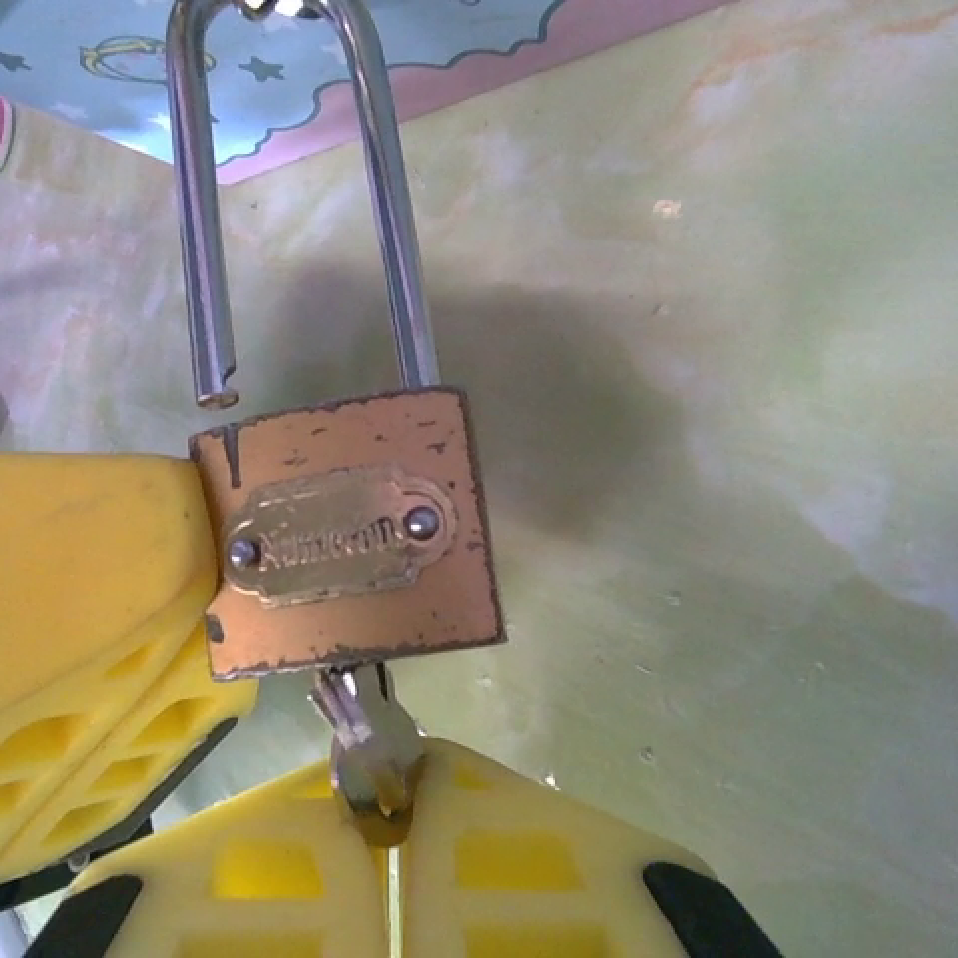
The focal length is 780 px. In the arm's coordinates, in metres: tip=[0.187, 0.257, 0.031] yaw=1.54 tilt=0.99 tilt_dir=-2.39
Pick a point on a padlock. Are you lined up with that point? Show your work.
Padlock: at (346, 509)
Spot straight below the gripper: (497, 765)
Offset right in the picture ≈ 0.018 m, after correcting for the viewing angle (in raw pixels, the point is left of the landing spot)
Offset up in the picture ≈ 0.029 m
Picture right, in the arm's axes = (cos(yaw), sin(yaw)) = (cos(1.54), sin(1.54)) = (0.031, 1.000)
Picture up, in the arm's axes = (-sin(yaw), cos(yaw)) = (-1.000, 0.031)
Move = offset right × picture right + offset up × picture up = 0.018 × (0.031, 1.000) + 0.029 × (-1.000, 0.031) = (-0.028, 0.019) m
Target = tip + move = (0.187, 0.257) + (-0.028, 0.019) = (0.159, 0.276) m
Distance to move = √((-0.028)² + 0.019²) = 0.034 m
Lined up (within 0.02 m)? 0.034 ≥ 0.02, so no
